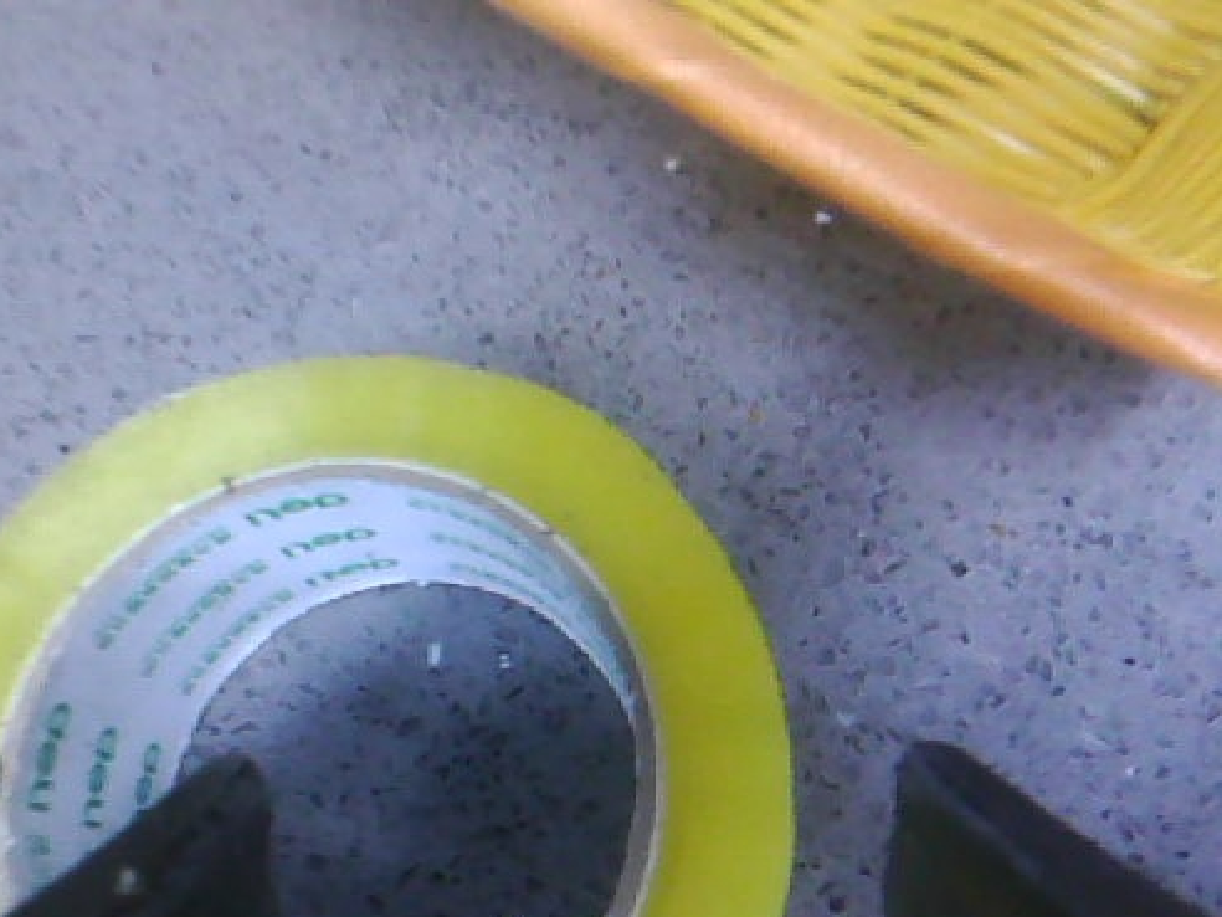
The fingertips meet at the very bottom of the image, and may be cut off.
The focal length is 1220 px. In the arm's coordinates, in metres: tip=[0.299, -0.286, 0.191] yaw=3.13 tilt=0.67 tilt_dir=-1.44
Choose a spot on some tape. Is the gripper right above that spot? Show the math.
Tape: pixel (284, 490)
Where the gripper would land: (599, 912)
Offset right in the image ≈ -0.038 m
Offset up in the image ≈ 0.048 m
Image right, in the arm's axes = (cos(yaw), sin(yaw)) = (cos(3.13), sin(3.13)) = (-1.000, 0.012)
Image up, in the arm's axes = (-sin(yaw), cos(yaw)) = (-0.012, -1.000)
Move = offset right × image right + offset up × image up = -0.038 × (-1.000, 0.012) + 0.048 × (-0.012, -1.000) = (0.037, -0.048) m
New position = tip + move = (0.299, -0.286) + (0.037, -0.048) = (0.336, -0.334) m
Distance to move = √(0.037² + (-0.048)²) = 0.061 m
Lined up (within 0.02 m)? 0.061 ≥ 0.02, so no
